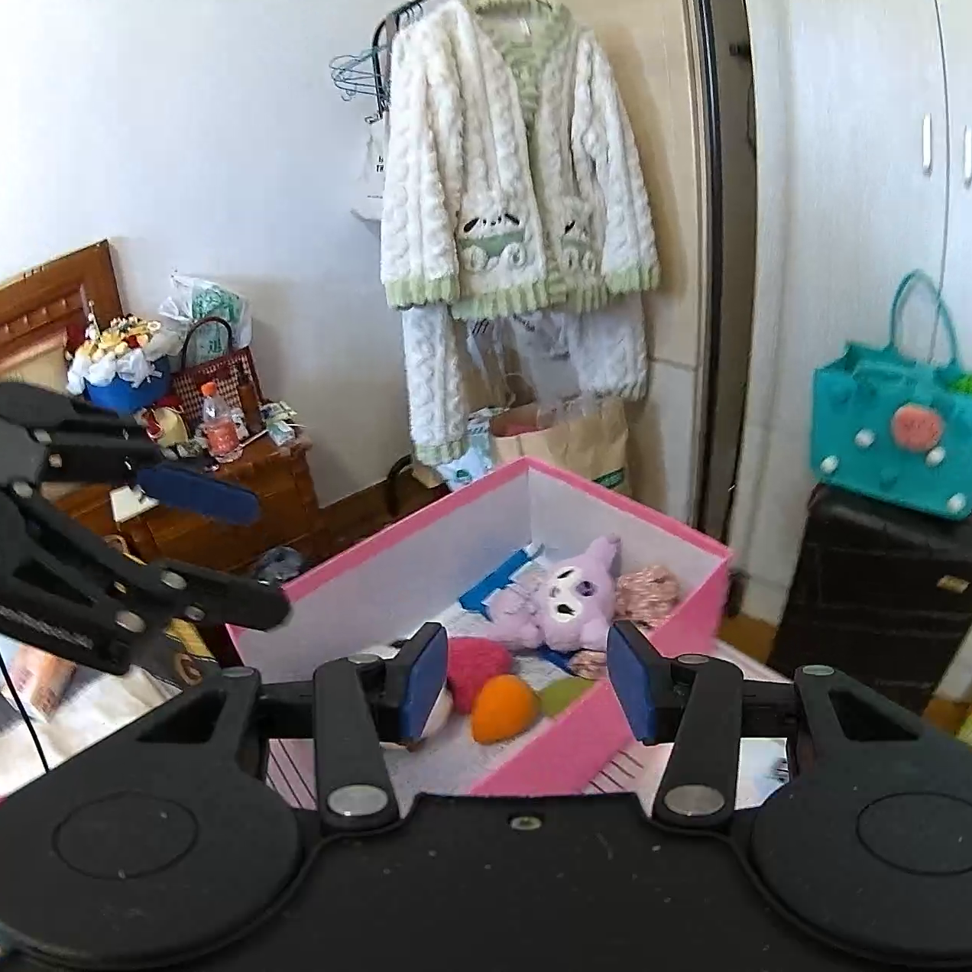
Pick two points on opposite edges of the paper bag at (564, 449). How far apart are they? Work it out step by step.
True span ≈ 31.5 cm
Endpoints: (492, 453), (626, 446)
Apparent span = √((626 - 492)² + (453 - 446)²) = 134 px
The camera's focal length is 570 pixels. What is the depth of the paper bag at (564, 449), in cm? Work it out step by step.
Depth = focal length · true span / apparent span = 570 · 31.5 / 134 = 134.0 cm
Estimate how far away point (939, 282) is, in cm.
69.7
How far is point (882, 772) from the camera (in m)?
0.053
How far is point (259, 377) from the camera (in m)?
1.380
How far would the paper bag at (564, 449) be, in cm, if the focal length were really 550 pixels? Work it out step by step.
Depth = focal length · true span / apparent span = 550 · 31.5 / 134 = 129.3 cm
